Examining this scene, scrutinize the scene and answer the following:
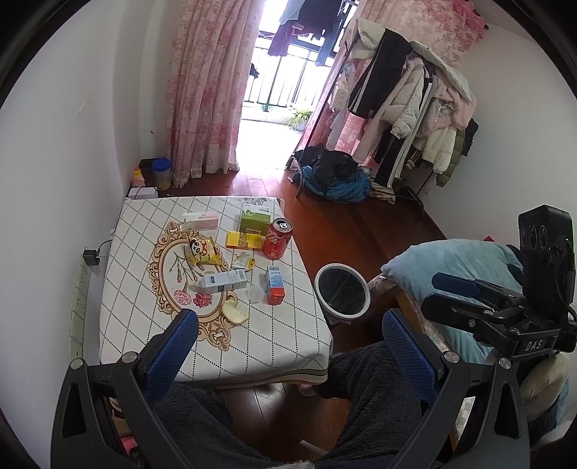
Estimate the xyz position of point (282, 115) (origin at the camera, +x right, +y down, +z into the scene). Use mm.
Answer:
(-122, -1783, 2669)

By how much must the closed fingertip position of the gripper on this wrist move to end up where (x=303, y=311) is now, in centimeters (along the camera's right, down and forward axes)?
(3.1, 13.3, 41.2)

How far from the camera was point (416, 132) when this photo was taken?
1.288m

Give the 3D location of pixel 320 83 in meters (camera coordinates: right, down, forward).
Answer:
(0.405, -2.235, 2.452)

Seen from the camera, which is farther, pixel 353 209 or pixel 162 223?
pixel 353 209

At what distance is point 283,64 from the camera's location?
7.080 feet

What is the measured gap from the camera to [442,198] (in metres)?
1.849

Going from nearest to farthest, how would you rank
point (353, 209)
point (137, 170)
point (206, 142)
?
point (137, 170) < point (206, 142) < point (353, 209)

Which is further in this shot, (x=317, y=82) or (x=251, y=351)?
(x=317, y=82)

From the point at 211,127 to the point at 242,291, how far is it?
1206 millimetres

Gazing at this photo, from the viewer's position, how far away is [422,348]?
0.073 m

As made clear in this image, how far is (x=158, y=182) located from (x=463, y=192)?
255.0cm

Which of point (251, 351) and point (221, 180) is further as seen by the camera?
point (221, 180)

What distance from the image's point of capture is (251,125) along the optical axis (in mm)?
2399

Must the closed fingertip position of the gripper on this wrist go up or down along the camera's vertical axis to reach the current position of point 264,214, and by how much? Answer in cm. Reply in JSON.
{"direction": "up", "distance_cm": 12.6}

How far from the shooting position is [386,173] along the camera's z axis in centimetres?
155.1

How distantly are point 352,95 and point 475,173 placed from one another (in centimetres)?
136.9

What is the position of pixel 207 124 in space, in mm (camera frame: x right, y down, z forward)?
(-538, -779, 1202)

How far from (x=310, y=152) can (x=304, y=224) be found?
611 millimetres

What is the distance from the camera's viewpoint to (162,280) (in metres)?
0.474

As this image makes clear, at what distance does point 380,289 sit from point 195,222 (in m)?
0.759

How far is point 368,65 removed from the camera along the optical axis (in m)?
1.014

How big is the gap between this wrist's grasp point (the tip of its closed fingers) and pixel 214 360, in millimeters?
376

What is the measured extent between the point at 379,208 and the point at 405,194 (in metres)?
0.601

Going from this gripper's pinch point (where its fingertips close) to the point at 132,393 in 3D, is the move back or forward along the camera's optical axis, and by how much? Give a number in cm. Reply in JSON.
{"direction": "back", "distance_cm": 8.5}

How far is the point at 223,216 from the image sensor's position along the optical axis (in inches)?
26.45

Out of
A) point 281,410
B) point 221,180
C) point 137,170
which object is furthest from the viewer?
point 221,180
